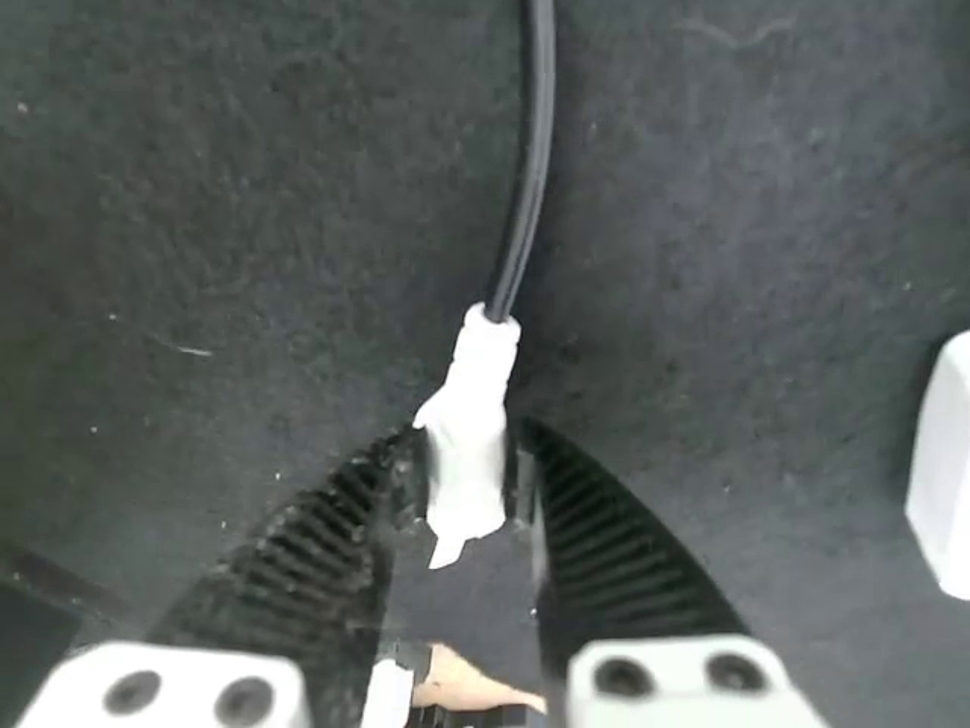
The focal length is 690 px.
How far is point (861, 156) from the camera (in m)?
0.096
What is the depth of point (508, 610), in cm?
17.3
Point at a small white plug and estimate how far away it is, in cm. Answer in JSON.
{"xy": [463, 417], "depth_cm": 11.6}
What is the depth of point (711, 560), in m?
0.154
